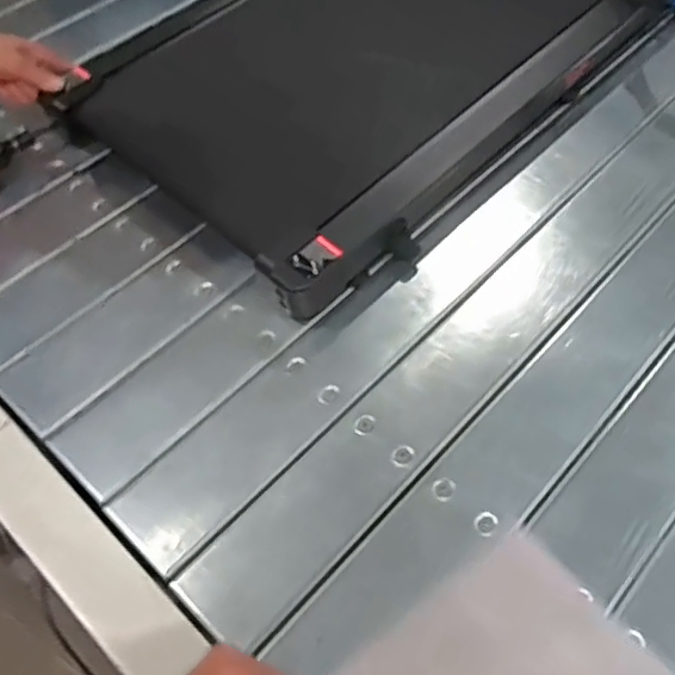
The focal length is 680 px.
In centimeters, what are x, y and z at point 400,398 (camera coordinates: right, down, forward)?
(6.6, 6.3, 70.2)

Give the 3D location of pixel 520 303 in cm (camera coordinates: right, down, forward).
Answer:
(21.0, -3.9, 76.6)

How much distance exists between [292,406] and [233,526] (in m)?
0.13

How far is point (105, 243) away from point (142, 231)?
0.151 feet

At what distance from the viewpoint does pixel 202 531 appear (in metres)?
0.64

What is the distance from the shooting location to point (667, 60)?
100.9 cm

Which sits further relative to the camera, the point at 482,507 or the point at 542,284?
the point at 542,284

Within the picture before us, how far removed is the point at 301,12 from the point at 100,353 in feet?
1.99

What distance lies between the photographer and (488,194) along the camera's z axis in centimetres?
86.2

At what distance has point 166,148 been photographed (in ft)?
3.13

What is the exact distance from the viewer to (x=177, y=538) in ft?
2.11

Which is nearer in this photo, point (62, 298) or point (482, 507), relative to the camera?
point (482, 507)

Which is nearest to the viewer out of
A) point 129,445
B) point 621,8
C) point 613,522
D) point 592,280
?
point 613,522

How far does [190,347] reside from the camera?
0.75 m

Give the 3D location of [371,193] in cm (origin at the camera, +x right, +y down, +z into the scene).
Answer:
(4.0, -16.2, 77.1)

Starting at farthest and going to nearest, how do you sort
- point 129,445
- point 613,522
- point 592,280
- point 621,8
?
point 621,8, point 592,280, point 129,445, point 613,522

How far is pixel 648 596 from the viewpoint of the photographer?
0.58 meters

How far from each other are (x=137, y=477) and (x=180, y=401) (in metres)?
0.09

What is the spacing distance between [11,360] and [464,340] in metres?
0.49

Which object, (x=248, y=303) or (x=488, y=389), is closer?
(x=488, y=389)

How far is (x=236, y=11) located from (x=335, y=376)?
60.1cm

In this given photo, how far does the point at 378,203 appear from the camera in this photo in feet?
2.51

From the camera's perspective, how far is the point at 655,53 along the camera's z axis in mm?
1021
